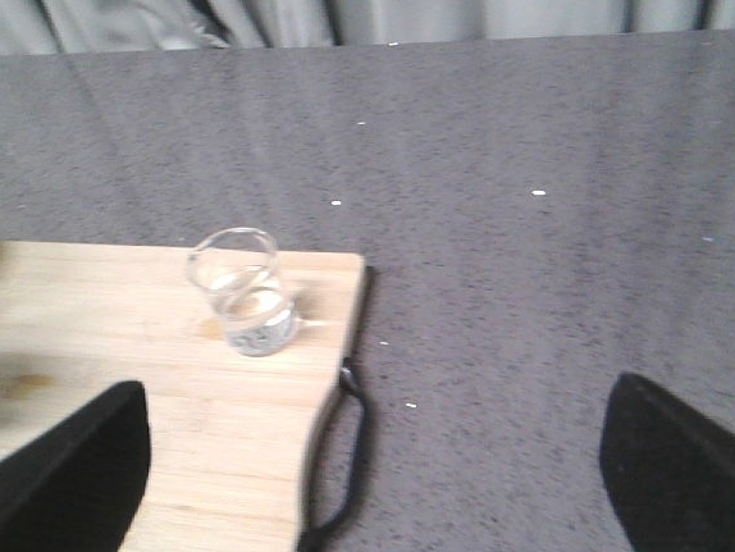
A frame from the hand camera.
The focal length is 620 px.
In this image, the depth of the spot at [555, 473] is roughly thirty-one centimetres.
The distance from the camera to the spot at [77, 27] is seventy-one centimetres.
The distance from the camera to the spot at [240, 487] is thirty-one centimetres.
The direct distance between the spot at [62, 493] and the spot at [398, 469] works out to twenty-five centimetres.
Between the spot at [77, 27] and the spot at [555, 473], the distance is sixty-nine centimetres.
The spot at [398, 469] is at a depth of thirty-two centimetres.
